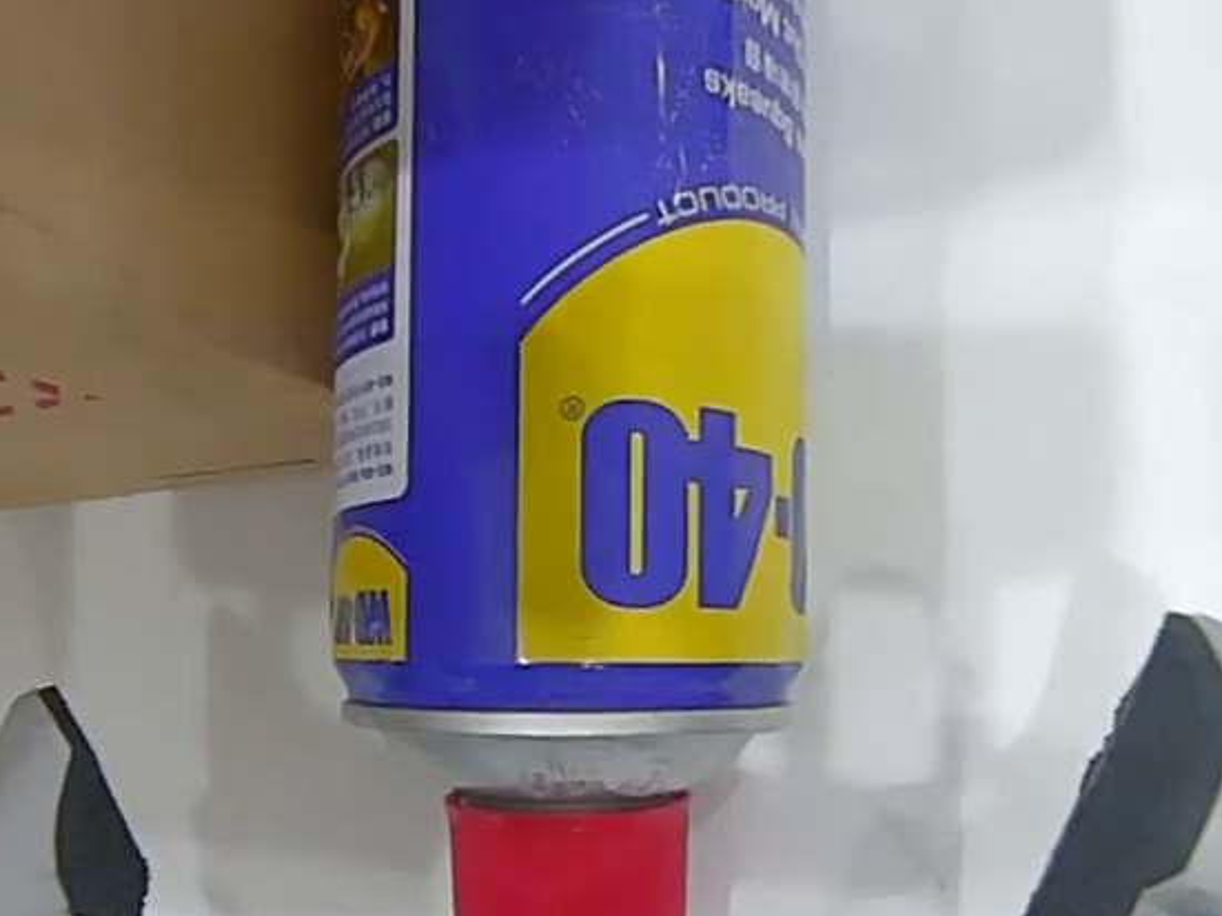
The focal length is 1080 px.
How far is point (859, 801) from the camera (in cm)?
17.6
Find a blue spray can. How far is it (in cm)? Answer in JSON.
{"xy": [573, 169], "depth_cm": 11.8}
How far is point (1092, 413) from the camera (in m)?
0.167
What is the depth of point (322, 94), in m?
0.142
